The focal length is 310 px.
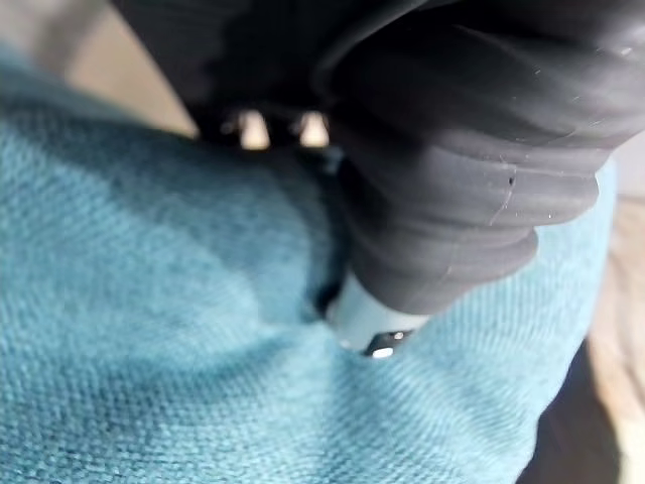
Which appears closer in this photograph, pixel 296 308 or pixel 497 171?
pixel 497 171

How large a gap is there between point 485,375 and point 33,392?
0.415 feet

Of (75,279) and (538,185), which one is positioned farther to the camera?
(75,279)

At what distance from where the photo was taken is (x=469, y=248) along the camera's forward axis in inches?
2.94

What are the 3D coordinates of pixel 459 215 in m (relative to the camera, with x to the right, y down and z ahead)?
(0.028, -0.010, 0.069)

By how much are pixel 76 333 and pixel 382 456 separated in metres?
0.09

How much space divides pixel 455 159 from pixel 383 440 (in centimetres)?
8.2

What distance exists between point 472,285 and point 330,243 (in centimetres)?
4.2

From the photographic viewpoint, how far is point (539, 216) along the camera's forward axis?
6.9 cm

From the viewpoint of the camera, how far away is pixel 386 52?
2.56 inches

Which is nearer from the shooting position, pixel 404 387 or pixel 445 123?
pixel 445 123

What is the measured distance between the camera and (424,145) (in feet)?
0.21

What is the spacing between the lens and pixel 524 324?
10.0 cm

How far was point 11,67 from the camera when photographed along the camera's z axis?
11.2cm

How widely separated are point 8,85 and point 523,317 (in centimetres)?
18.2

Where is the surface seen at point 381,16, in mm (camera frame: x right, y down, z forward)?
(10, -46, 60)

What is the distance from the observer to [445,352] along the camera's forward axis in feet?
0.33

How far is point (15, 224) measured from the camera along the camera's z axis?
0.09 m

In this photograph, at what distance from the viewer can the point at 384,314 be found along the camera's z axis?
0.08 m

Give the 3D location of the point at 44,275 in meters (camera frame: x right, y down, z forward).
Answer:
(-0.081, 0.004, 0.090)

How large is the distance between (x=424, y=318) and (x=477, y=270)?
0.061 ft
